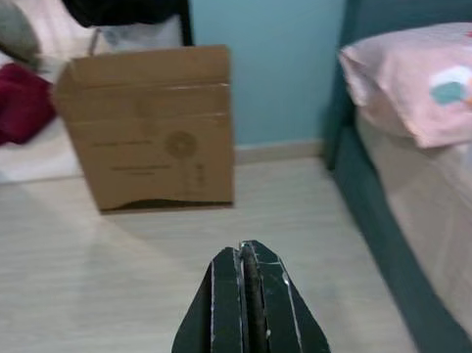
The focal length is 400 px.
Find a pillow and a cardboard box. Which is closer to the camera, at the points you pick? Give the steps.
Pillow: pixel (419, 81), depth ~ 72.2 cm
Cardboard box: pixel (147, 113), depth ~ 94.5 cm
Depths: 72.2 < 94.5
Closer: pillow
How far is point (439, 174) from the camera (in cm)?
73.3
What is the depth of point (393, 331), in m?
0.899
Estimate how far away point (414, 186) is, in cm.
80.7
